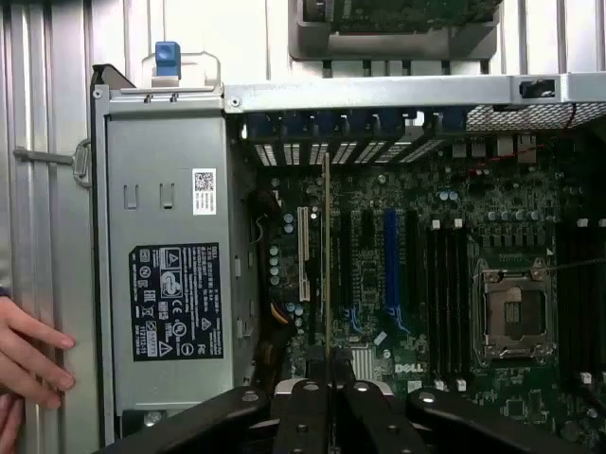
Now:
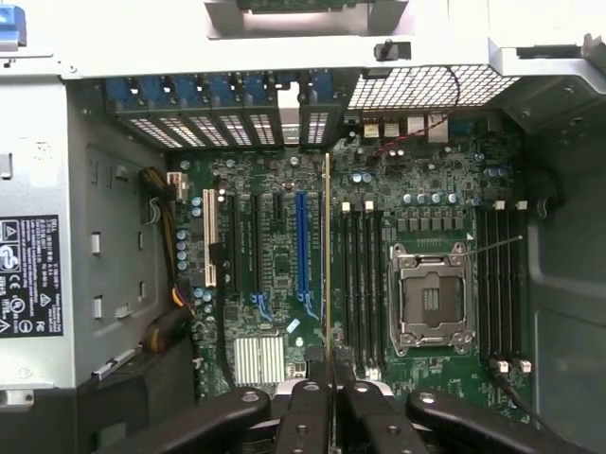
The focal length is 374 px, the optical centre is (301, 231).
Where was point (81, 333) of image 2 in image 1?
[234, 354]
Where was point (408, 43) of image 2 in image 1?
[552, 81]
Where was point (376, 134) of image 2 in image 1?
[464, 154]
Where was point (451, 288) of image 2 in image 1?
[532, 302]
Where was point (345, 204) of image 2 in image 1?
[435, 222]
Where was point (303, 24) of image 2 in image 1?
[387, 45]
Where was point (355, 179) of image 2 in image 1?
[442, 197]
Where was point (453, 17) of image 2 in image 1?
[531, 39]
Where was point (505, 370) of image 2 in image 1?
[588, 381]
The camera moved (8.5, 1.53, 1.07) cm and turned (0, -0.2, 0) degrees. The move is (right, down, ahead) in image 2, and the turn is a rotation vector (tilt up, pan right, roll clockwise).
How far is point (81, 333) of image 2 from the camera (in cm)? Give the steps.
Match in image 1: (234, 354)
Lens distortion: small
With the camera's turn undone = (234, 354) rotated by (0, 0.2, 0) degrees = (235, 354)
Parallax in x = 235 − 81 = 154 px
Pixels from centre = 235 − 301 = -66 px
Depth = (focal length × move right − pixels from centre × move ahead) ÷ parallax = (374 × 8.5 − (-66) × 1.07) ÷ 154 = (3179 − (-70.62)) ÷ 154 = 3249.62 ÷ 154 = 21.1 cm
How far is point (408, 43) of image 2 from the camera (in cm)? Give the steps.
Match in image 1: (552, 81)
Lens distortion: small
With the camera's turn undone = (552, 81) rotated by (0, 0.2, 0) degrees = (554, 81)
Parallax in x = 554 − 408 = 146 px
Pixels from centre = 554 − 301 = 253 px
Depth = (focal length × move right − pixels from centre × move ahead) ÷ parallax = (374 × 8.5 − 253 × 1.07) ÷ 146 = (3179 − 270.71) ÷ 146 = 2908.29 ÷ 146 = 19.9 cm
